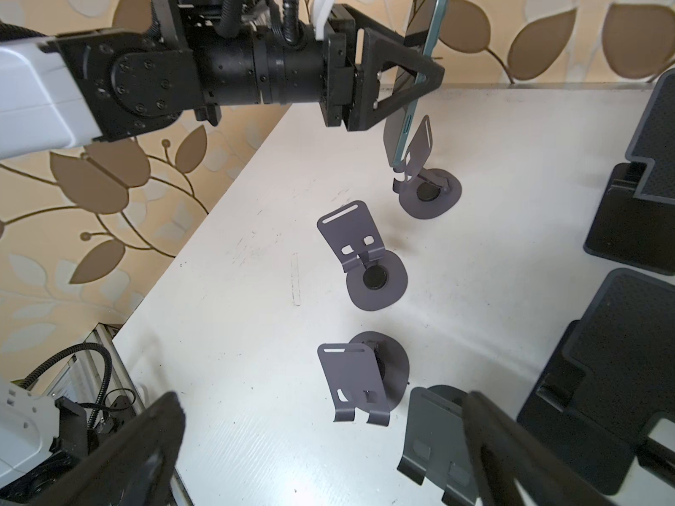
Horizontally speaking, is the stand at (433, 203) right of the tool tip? Yes
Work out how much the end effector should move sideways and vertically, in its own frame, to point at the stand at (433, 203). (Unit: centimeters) right 16.3 / down 4.7
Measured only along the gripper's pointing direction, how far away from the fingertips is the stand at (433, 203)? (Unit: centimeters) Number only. 32.6
